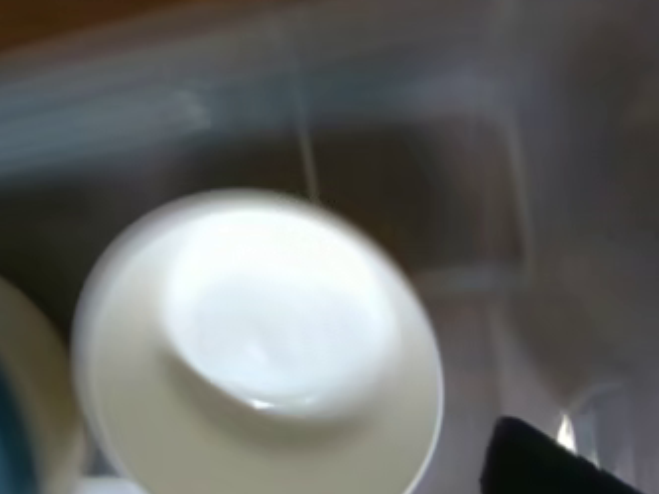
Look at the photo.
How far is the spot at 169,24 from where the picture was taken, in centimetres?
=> Around 25.0 cm
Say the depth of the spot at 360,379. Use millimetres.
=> Around 259 mm
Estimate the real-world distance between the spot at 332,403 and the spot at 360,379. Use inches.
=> Around 0.6 in
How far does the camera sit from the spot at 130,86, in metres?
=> Around 0.256 m
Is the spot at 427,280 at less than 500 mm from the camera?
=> Yep
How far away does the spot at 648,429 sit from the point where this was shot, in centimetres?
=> Around 25.7 cm
